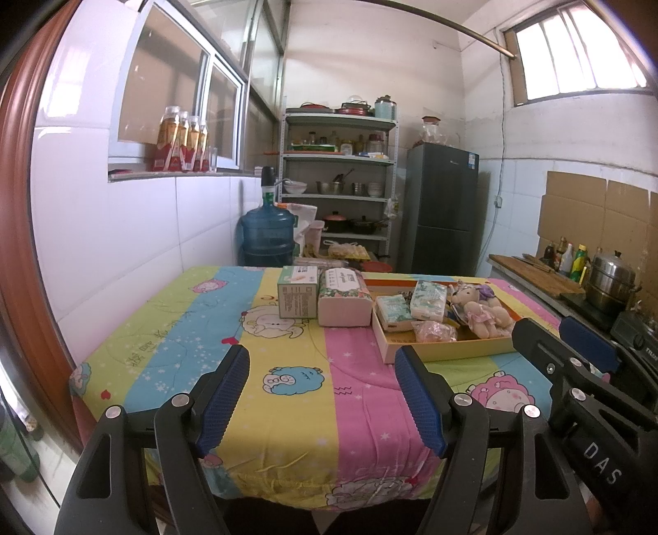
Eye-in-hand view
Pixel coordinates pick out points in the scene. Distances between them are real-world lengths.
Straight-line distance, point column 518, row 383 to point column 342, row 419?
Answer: As the crow flies, point column 518, row 383 to point column 342, row 419 is 10.2 in.
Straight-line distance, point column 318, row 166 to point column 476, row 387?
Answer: As the crow flies, point column 318, row 166 to point column 476, row 387 is 93.8 in.
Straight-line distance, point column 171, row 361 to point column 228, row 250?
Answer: As the crow flies, point column 171, row 361 to point column 228, row 250 is 31.9 in.
